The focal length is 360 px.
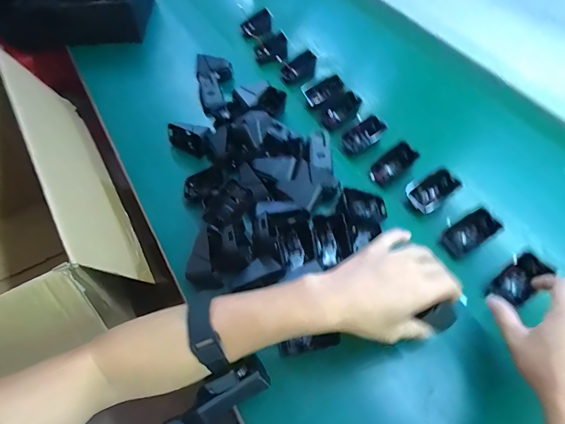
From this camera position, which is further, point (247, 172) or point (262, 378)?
point (247, 172)

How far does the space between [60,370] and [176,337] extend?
96mm

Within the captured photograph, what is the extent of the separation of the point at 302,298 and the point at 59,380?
21.3cm

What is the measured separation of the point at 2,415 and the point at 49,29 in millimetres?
1119

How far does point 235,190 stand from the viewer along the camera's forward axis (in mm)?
486

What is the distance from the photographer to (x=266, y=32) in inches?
30.31

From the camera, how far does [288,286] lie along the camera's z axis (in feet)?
1.096

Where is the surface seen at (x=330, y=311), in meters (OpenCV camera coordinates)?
(0.042, 0.087, 0.316)

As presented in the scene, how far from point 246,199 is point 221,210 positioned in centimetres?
4.0

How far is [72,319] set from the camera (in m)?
0.401

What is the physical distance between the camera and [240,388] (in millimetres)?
337

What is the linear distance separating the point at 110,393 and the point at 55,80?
1.055m

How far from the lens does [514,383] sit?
39.9cm

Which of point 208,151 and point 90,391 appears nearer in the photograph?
point 90,391

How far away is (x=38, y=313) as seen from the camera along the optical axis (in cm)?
38.8

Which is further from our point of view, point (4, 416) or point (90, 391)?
point (90, 391)

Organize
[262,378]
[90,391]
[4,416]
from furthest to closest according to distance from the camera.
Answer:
[262,378]
[90,391]
[4,416]

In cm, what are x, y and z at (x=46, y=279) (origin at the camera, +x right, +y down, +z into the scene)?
(-25.9, 7.4, 38.2)

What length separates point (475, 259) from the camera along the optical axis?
0.479m

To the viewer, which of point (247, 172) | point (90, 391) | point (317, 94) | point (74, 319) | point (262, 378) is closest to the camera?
point (90, 391)

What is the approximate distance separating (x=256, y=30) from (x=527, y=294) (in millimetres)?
686

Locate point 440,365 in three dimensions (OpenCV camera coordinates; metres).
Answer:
(0.188, 0.183, 0.433)

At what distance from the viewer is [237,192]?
0.484 m
